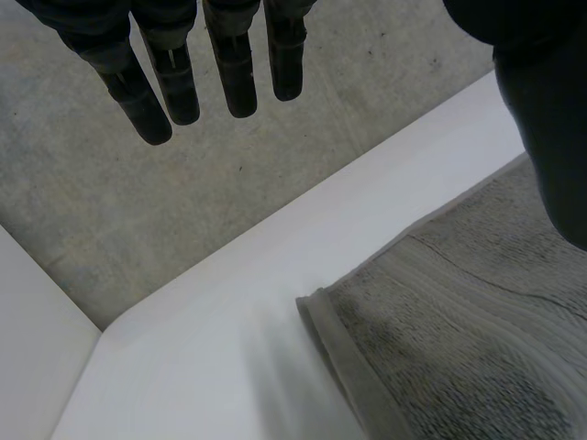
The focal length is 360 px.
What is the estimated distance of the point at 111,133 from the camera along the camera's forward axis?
0.56m

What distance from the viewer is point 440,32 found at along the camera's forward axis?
26.24 inches

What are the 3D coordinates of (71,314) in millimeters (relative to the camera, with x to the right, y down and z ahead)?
(-354, 146, 567)

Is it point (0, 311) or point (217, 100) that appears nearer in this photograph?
point (0, 311)

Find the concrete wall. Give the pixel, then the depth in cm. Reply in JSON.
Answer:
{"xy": [183, 201], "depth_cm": 61.4}

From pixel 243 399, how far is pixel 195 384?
0.220 feet

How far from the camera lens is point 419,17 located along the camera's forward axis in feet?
2.13

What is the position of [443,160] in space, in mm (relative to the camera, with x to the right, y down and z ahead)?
(195, -81, 469)

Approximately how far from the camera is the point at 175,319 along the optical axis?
456 millimetres

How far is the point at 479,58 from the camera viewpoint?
27.45 inches

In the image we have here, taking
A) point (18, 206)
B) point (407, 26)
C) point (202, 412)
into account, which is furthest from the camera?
point (407, 26)

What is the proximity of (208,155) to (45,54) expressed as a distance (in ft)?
0.88

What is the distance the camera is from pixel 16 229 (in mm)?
561

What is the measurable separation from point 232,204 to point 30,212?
31.4 centimetres

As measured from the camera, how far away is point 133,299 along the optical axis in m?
0.63

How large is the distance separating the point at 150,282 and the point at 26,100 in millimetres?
337

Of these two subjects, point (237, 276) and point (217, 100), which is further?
point (217, 100)

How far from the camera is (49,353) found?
46.7 cm

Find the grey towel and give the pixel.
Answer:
(459, 358)
